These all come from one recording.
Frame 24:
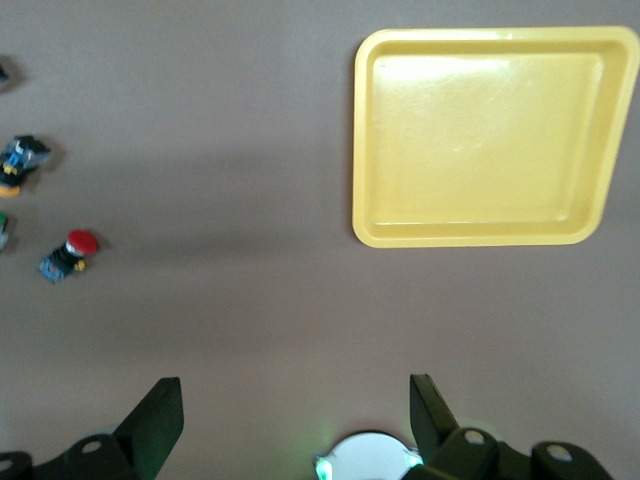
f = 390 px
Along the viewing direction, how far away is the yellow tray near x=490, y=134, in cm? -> About 50.0 cm
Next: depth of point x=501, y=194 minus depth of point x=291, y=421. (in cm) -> About -13.0 cm
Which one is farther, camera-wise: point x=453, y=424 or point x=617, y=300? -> Point x=617, y=300
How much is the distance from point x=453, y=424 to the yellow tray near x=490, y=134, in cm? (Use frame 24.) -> About 46.6 cm
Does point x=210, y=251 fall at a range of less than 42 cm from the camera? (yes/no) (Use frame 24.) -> No
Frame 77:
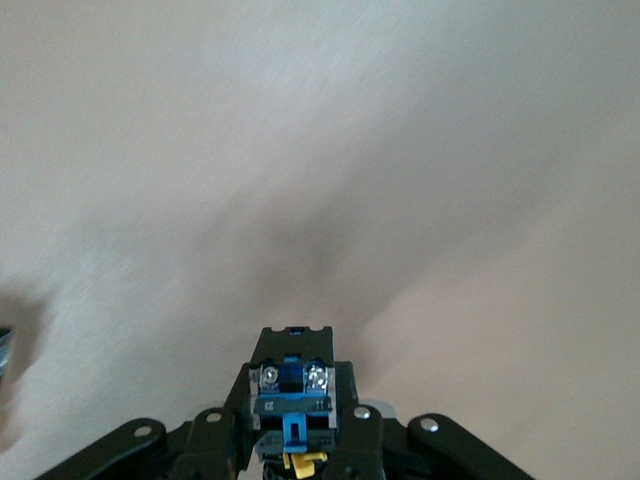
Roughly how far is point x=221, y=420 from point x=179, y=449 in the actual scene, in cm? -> About 1.3 cm
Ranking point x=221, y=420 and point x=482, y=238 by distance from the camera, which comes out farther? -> Point x=482, y=238
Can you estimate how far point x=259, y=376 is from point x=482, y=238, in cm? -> About 14.1 cm
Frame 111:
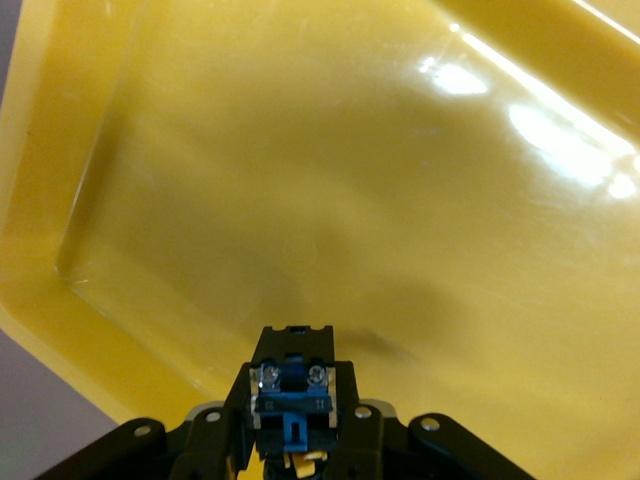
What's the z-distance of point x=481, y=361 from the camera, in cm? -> About 16.7 cm
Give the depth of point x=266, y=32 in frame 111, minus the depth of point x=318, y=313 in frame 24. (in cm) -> -43.4 cm
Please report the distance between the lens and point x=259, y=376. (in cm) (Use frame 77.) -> About 12.5 cm
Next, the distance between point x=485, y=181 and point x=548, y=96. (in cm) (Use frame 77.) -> About 5.2 cm
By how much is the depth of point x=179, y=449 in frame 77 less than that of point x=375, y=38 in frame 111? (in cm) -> 3.3 cm
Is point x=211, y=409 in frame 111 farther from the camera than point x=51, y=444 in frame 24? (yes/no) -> No
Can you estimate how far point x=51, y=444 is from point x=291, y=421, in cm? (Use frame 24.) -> About 42.1 cm
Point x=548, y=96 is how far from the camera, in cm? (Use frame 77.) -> About 19.4 cm
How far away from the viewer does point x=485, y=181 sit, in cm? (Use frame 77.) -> About 19.9 cm
